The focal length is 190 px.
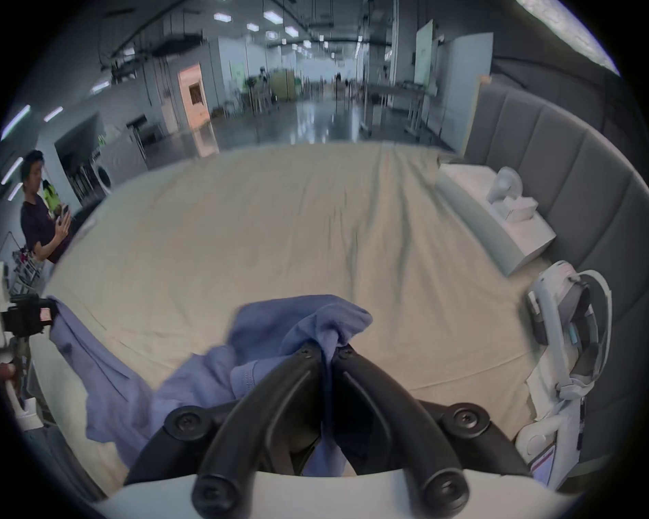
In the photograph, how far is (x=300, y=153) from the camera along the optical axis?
0.573 metres

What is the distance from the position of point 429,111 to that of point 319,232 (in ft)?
13.687

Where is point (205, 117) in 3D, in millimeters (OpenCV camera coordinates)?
(-4142, -4944, 4786)

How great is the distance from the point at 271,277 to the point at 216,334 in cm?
11.2

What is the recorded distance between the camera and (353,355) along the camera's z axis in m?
0.085

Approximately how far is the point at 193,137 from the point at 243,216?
544.9 centimetres

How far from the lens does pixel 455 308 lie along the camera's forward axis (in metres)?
0.230

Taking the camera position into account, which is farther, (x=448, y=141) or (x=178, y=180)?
(x=448, y=141)

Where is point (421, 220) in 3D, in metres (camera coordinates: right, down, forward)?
(0.186, -0.075, 0.341)

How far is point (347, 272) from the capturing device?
27.6cm

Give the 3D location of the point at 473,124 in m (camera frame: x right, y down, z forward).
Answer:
(0.584, -0.530, 0.491)

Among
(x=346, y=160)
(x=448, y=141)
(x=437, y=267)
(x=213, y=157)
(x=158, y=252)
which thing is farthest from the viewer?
(x=448, y=141)

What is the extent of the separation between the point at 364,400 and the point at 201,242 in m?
0.374

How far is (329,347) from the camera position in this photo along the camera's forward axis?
9.3 cm

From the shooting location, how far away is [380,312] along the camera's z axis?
0.775 ft

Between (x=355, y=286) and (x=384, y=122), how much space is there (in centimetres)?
392.1

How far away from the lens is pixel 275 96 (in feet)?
14.971

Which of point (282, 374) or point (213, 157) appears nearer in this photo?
point (282, 374)

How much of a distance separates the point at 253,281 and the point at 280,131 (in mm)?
3360

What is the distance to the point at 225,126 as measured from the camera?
3.784m

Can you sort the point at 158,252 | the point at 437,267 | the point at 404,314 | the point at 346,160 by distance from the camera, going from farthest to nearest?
the point at 346,160
the point at 158,252
the point at 437,267
the point at 404,314

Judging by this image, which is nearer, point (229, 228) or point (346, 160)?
point (229, 228)

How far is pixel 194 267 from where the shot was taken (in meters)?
0.288
